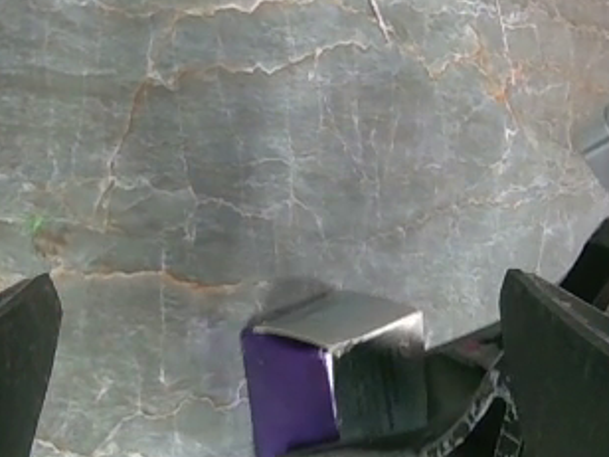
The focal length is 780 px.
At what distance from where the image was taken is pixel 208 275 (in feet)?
0.856

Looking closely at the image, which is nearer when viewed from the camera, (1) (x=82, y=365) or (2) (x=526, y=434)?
(2) (x=526, y=434)

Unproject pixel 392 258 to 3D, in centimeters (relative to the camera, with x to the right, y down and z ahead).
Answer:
(3.6, 1.2, 32.3)

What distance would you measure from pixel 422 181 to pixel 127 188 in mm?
141

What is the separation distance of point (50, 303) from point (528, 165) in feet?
0.951

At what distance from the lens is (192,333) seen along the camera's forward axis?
0.849 feet

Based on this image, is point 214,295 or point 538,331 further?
point 214,295

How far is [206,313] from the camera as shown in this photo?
262 mm

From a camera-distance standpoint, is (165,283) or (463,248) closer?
(165,283)

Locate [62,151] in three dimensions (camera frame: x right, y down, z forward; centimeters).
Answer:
(-7.0, -2.2, 22.2)

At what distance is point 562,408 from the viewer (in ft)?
0.389

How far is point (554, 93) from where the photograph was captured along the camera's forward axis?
39.4cm

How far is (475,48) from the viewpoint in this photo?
347mm

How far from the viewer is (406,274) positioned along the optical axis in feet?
1.081

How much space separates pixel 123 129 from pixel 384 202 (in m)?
0.122

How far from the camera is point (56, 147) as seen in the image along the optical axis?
0.220 metres

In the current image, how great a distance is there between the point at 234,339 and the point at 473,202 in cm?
14.2

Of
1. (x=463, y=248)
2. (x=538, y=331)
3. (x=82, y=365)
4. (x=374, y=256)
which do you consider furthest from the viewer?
(x=463, y=248)

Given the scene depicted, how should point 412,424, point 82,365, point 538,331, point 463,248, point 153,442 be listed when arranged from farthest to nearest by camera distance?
point 463,248, point 412,424, point 153,442, point 82,365, point 538,331

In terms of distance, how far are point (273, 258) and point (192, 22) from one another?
87 mm

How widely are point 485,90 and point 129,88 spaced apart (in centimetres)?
18.3

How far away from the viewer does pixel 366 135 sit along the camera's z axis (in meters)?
0.305

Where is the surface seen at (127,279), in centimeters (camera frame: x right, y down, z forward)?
(-5.5, 1.6, 24.0)
